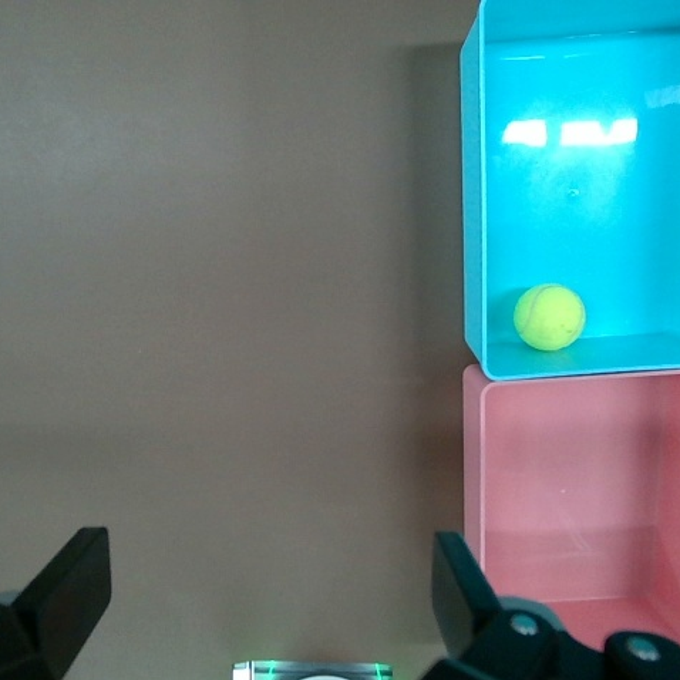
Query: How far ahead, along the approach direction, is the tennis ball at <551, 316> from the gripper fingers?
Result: 371 millimeters
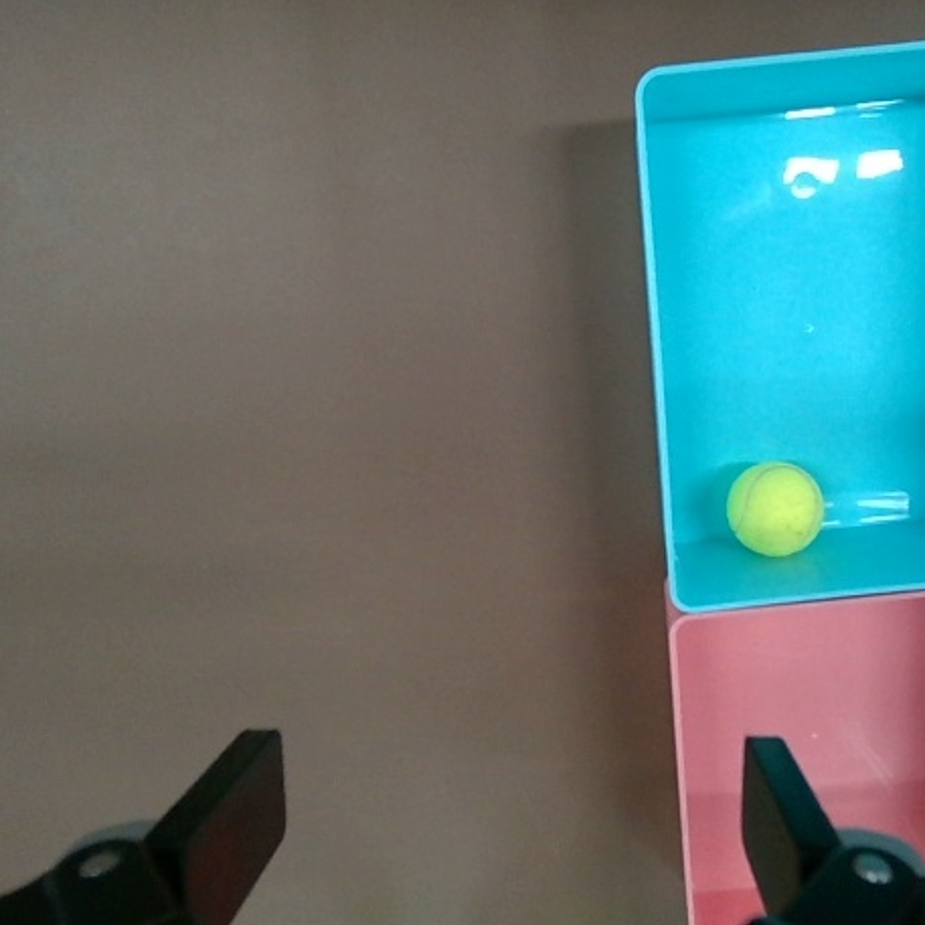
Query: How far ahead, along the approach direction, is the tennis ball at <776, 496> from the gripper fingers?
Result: 370 millimeters
